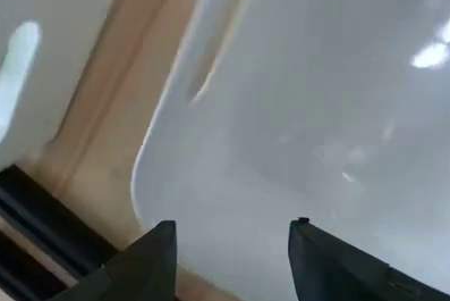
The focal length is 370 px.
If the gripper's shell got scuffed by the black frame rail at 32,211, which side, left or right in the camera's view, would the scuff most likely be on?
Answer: left
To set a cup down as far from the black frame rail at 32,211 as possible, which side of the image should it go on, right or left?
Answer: right
